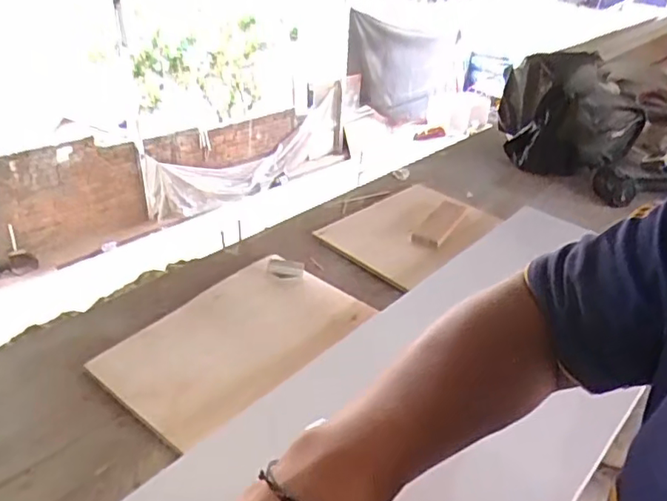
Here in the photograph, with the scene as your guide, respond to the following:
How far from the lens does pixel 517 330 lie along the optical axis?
350 mm

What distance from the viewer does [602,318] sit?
32.7cm

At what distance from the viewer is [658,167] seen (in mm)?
1354

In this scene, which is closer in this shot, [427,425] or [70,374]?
[427,425]

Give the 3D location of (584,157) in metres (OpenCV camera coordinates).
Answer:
(0.572, -0.212, 1.311)

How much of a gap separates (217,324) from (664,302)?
598mm

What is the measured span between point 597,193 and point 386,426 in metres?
1.144

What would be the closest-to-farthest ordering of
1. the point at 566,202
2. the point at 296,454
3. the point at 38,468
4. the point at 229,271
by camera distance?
the point at 296,454 → the point at 38,468 → the point at 229,271 → the point at 566,202

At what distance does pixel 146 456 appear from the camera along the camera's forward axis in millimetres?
636

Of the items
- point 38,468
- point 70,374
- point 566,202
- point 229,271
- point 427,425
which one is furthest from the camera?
point 566,202

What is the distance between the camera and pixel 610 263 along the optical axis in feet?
1.085

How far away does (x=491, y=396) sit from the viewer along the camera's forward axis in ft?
1.121

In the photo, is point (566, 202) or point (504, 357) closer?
point (504, 357)

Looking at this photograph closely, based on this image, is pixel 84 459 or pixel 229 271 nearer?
pixel 84 459

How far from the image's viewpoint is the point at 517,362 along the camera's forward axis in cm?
34.5

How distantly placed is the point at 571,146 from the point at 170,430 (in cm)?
106.9

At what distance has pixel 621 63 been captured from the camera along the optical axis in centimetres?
213.9

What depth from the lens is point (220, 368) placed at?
2.448ft

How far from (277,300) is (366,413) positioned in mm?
555

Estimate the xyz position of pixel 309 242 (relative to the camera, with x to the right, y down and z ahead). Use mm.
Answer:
(-42, -13, 985)

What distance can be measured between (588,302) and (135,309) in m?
0.663

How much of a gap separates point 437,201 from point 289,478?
0.897 meters

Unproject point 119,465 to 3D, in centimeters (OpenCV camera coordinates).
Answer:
(-23.4, 23.5, 62.9)
